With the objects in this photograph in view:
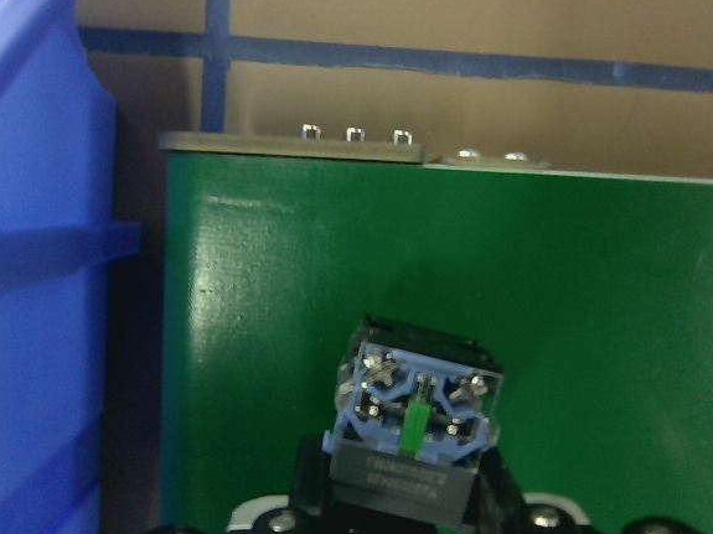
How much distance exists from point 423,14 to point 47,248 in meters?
0.167

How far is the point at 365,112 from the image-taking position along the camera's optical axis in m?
0.239

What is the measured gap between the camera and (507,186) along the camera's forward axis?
17.4cm

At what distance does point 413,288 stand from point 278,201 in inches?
1.93

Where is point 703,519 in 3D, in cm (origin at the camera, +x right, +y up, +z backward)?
(11.2, -8.1, -18.6)

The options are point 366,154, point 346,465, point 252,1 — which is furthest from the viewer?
point 252,1

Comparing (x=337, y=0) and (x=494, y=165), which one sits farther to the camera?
(x=337, y=0)

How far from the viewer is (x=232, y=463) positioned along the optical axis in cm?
18.1

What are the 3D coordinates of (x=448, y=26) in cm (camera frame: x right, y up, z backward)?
(3.8, 9.9, -23.6)

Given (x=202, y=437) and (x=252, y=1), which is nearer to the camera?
(x=202, y=437)

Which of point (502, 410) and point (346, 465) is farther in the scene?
point (502, 410)

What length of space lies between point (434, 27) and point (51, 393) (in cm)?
20.1

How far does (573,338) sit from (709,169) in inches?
4.80

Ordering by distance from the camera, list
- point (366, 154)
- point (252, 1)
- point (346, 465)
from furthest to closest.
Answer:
point (252, 1) → point (366, 154) → point (346, 465)

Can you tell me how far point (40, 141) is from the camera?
0.169 m

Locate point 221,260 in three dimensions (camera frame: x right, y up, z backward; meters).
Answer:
(-0.041, 0.002, -0.175)

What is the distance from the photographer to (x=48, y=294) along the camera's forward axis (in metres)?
0.187

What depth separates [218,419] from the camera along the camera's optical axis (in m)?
0.180

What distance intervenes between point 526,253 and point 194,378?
0.360 ft

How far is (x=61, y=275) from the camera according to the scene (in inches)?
7.19

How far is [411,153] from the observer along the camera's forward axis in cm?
17.2

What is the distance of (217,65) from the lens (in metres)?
0.237

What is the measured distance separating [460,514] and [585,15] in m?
0.202
